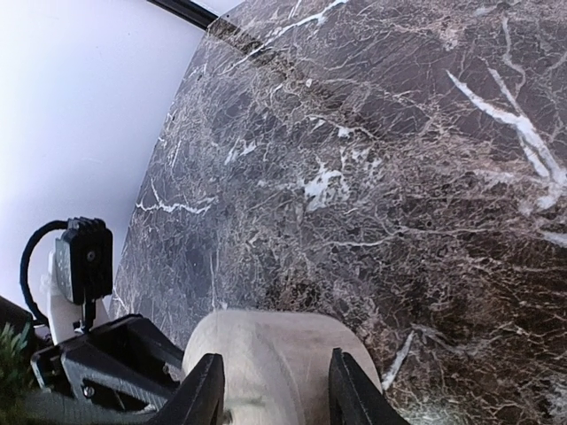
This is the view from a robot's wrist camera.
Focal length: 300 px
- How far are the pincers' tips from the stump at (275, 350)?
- 0.006 m
